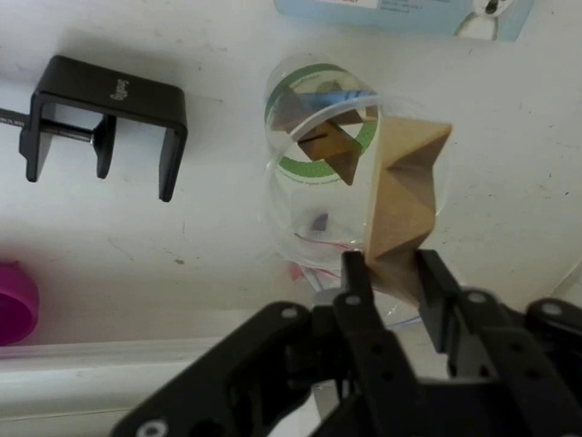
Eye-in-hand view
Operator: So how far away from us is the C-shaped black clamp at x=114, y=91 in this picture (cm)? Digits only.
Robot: 24.2
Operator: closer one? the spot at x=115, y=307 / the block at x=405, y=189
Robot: block at x=405, y=189
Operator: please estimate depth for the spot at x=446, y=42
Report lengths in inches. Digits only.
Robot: 11.5
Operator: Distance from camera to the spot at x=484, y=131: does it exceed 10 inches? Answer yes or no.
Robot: yes
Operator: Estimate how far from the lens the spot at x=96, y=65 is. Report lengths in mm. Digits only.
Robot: 255
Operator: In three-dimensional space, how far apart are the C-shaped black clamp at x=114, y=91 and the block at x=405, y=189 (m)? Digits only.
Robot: 0.170
